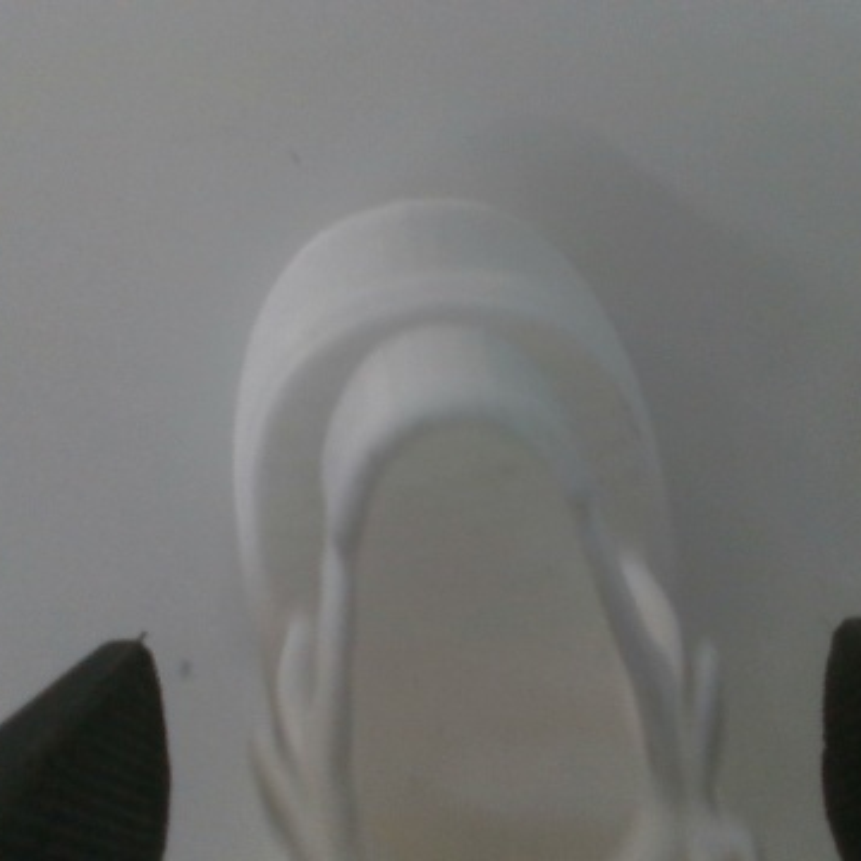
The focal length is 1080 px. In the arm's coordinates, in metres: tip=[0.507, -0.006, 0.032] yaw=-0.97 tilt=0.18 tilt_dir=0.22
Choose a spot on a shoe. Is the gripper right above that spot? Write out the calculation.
Shoe: at (462, 527)
Spot straight below the gripper: (489, 620)
Offset right in the image ≈ -0.003 m
Offset up in the image ≈ 0.013 m
Image right, in the arm's axes = (cos(yaw), sin(yaw)) = (cos(-0.97), sin(-0.97)) = (0.565, -0.825)
Image up, in the arm's axes = (-sin(yaw), cos(yaw)) = (0.825, 0.565)
Move = offset right · image right + offset up · image up = -0.003 · (0.565, -0.825) + 0.013 · (0.825, 0.565) = (0.009, 0.010) m
New position = tip + move = (0.507, -0.006) + (0.009, 0.010) = (0.516, 0.004) m
Distance to move = √(0.009² + 0.010²) = 0.013 m
Lined up (within 0.02 m)? 0.013 < 0.02, so yes
